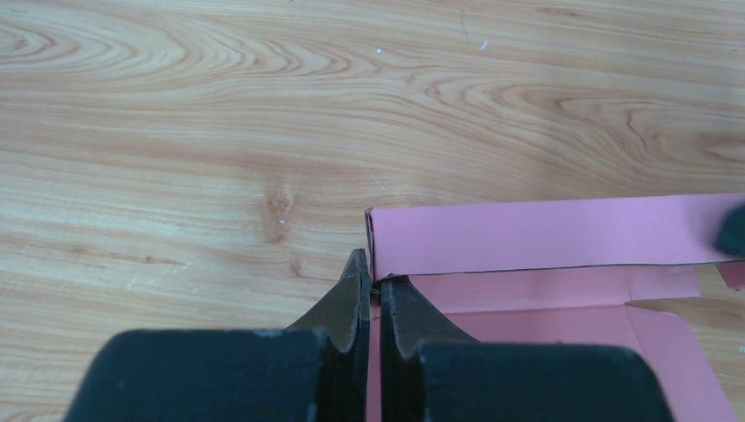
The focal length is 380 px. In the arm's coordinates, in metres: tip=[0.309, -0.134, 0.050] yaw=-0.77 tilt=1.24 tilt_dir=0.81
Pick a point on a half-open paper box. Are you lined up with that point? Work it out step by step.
Half-open paper box: pixel (567, 242)
Spot straight below the gripper: (375, 259)
Gap right in the image ≈ 0.057 m
Gap up in the image ≈ -0.004 m
Image right, in the arm's axes = (cos(yaw), sin(yaw)) = (cos(-0.77), sin(-0.77)) = (0.718, -0.696)
Image up, in the arm's axes = (-sin(yaw), cos(yaw)) = (0.696, 0.718)
Move = gap right · image right + gap up · image up = 0.057 · (0.718, -0.696) + (-0.004) · (0.696, 0.718) = (0.038, -0.043) m
Goal = tip + move = (0.309, -0.134) + (0.038, -0.043) = (0.347, -0.177) m
Length of the move = √(0.038² + (-0.043)²) = 0.057 m
Lined up (within 0.02 m)? 0.057 ≥ 0.02, so no
